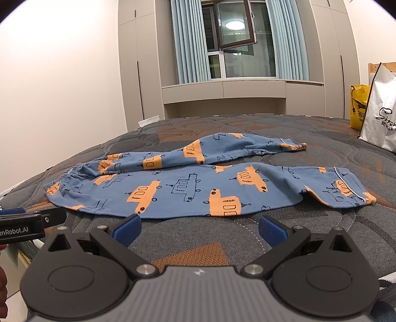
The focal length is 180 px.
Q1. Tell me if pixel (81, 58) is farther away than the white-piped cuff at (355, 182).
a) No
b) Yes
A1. b

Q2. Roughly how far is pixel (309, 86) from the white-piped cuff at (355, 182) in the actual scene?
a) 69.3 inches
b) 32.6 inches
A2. a

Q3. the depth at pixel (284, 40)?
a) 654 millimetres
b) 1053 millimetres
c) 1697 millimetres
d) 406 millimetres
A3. c

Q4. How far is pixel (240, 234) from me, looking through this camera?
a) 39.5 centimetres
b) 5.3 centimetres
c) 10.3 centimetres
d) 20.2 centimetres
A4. d

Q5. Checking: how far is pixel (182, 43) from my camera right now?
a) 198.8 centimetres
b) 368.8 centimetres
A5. a

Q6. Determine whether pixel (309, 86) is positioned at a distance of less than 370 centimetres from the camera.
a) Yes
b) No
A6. a

